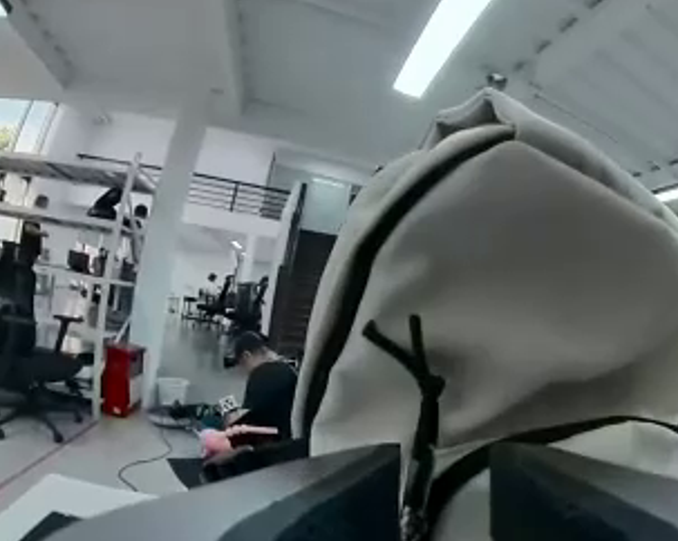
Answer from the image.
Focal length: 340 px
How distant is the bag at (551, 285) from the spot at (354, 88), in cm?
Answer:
308.3
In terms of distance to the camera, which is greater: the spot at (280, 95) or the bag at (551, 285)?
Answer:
spot at (280, 95)
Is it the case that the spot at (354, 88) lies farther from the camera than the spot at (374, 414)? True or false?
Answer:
True.
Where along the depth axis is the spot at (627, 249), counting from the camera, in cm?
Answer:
11.5
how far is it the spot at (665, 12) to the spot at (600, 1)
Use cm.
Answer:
38.9
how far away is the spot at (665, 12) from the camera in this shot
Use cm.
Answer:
101.9
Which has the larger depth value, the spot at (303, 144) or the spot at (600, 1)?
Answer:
spot at (303, 144)
